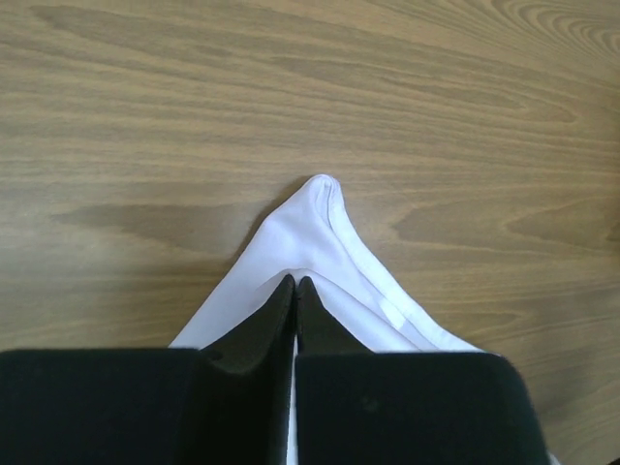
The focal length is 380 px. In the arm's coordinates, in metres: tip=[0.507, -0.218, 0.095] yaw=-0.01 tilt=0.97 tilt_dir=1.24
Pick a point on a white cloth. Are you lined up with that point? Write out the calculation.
White cloth: at (308, 237)
Where the gripper would land if lowered straight down: (251, 274)
Error right in the image ≈ 0.032 m
Error up in the image ≈ 0.020 m
Image right, in the arm's axes = (cos(yaw), sin(yaw)) = (cos(-0.01), sin(-0.01)) = (1.000, -0.010)
Image up, in the arm's axes = (-sin(yaw), cos(yaw)) = (0.010, 1.000)
Move = error right * image right + error up * image up = 0.032 * (1.000, -0.010) + 0.020 * (0.010, 1.000) = (0.032, 0.020) m
Target = tip + move = (0.507, -0.218) + (0.032, 0.020) = (0.539, -0.198) m
Length of the move = sqrt(0.032^2 + 0.020^2) = 0.038 m
Lined up (within 0.02 m)? 0.038 >= 0.02, so no
